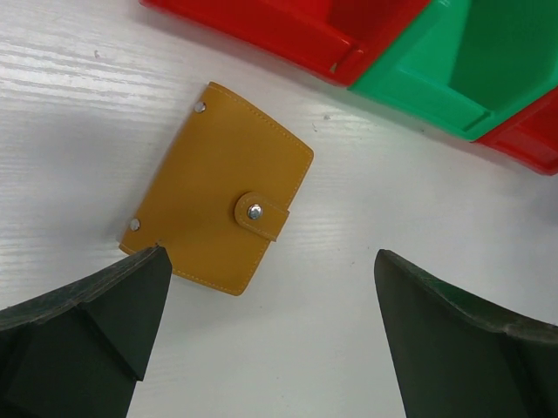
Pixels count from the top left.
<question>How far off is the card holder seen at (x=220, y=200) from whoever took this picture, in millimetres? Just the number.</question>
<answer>215</answer>
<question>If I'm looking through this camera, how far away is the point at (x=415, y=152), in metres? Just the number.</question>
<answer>0.298</answer>
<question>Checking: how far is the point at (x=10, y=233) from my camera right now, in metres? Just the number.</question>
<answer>0.186</answer>
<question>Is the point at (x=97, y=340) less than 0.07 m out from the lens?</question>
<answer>no</answer>
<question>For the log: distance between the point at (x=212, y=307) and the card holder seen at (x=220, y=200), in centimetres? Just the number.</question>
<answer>7.6</answer>
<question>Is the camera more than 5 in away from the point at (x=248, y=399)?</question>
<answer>yes</answer>
